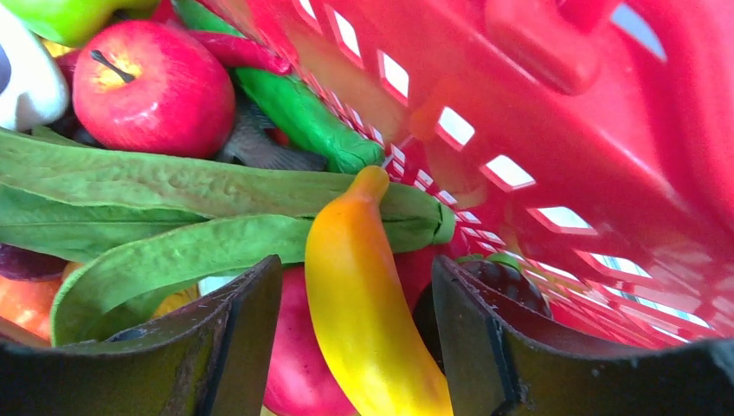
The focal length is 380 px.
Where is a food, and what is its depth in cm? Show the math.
Pixel: (154, 90)
Edges: (148, 152), (161, 23)
Size in the image = sqrt((161 - 148)**2 + (152 - 23)**2) = 130 px
Real size ~ 6.7 cm
Depth = focal length * real size / size in the image = 380 * 6.7 / 130 = 19.6 cm
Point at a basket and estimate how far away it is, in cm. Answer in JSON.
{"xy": [554, 123], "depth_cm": 5.5}
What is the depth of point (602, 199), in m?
0.062
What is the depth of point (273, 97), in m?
0.236
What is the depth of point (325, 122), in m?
0.217
